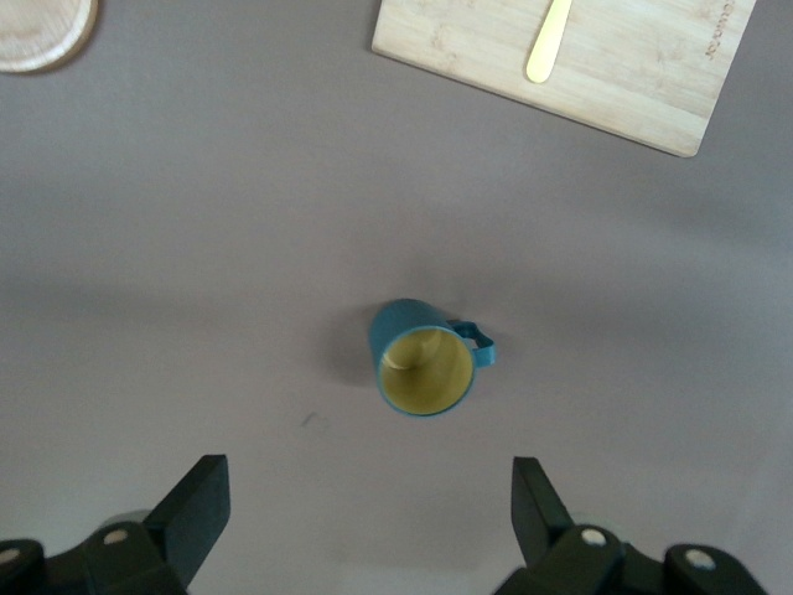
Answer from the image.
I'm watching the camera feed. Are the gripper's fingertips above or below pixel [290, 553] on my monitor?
Above
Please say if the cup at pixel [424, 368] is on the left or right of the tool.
Right
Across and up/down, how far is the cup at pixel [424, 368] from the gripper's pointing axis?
Right by 34 millimetres / down by 31 millimetres
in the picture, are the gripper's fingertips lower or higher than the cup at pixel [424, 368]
Lower
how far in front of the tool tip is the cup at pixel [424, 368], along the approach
About 315 millimetres
